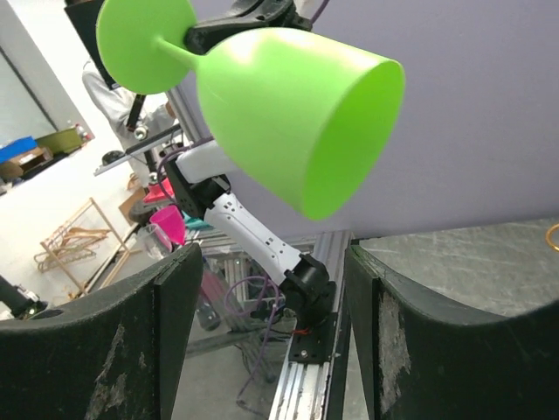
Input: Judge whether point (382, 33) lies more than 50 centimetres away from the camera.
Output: Yes
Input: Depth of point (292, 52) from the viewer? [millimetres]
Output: 149 millimetres
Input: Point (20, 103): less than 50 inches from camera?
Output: No
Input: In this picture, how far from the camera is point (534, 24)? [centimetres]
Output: 58.7 centimetres
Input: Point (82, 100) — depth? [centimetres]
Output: 311.9 centimetres
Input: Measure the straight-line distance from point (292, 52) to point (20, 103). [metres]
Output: 3.736 metres
